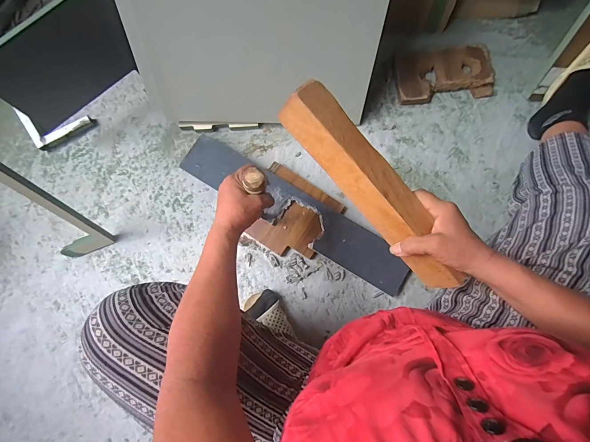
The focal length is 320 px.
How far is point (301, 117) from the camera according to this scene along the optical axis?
0.364 metres

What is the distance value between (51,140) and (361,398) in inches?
33.47

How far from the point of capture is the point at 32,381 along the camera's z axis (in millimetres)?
652

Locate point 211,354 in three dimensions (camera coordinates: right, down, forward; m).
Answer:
(-0.077, 0.124, 0.296)

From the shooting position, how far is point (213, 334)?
12.27 inches

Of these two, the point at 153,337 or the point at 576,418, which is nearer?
the point at 576,418

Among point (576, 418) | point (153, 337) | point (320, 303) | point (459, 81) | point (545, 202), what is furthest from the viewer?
point (459, 81)

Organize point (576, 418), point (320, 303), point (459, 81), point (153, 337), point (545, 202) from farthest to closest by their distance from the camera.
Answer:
point (459, 81), point (320, 303), point (545, 202), point (153, 337), point (576, 418)

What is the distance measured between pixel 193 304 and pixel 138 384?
0.098 meters

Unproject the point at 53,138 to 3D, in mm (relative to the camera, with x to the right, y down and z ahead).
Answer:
(-551, -188, 730)

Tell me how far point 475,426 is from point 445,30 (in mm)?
869

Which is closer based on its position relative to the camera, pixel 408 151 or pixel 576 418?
pixel 576 418

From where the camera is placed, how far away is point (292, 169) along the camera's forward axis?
28.66 inches

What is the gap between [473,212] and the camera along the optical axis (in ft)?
2.321

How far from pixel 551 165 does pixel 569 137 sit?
0.100 metres

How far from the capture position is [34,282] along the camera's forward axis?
2.284ft

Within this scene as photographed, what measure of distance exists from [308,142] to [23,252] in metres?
0.719

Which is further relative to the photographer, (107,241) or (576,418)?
(107,241)

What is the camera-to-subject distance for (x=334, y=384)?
235 mm

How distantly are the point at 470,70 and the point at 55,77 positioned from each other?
95.7cm

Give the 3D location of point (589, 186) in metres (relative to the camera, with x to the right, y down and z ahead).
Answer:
(0.408, -0.048, 0.443)

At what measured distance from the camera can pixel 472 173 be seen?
718mm

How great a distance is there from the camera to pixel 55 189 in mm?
728
